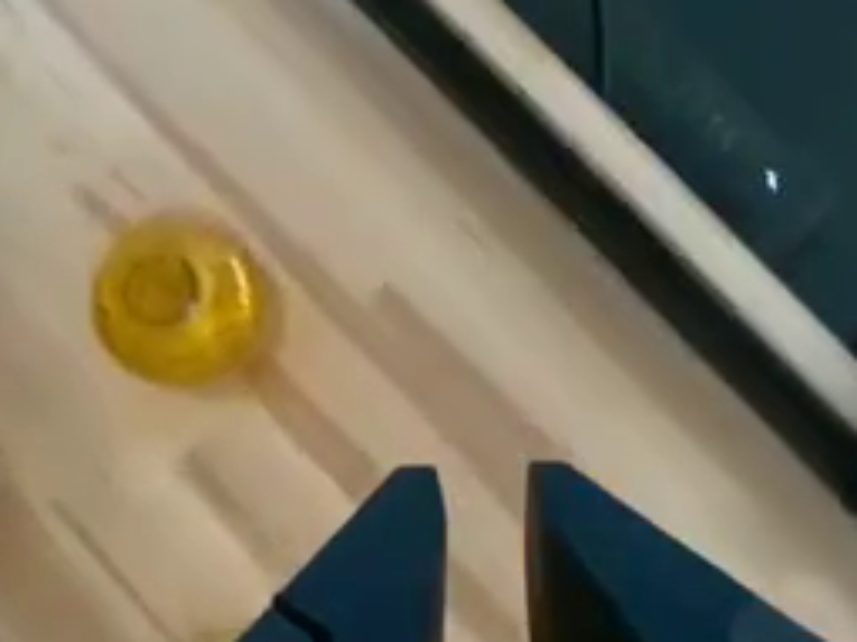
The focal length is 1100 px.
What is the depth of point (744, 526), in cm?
42.7
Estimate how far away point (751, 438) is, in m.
0.43
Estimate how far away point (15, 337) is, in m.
0.45
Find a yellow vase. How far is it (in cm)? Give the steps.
Position in the image: (179, 277)
Opposite edges: (95, 300), (270, 300)
Size in the image = 270 - 95 = 175 px
Physical size: about 5.9 cm
Depth = focal length * physical size / size in the image = 1100 * 5.9 / 175 = 37.1 cm
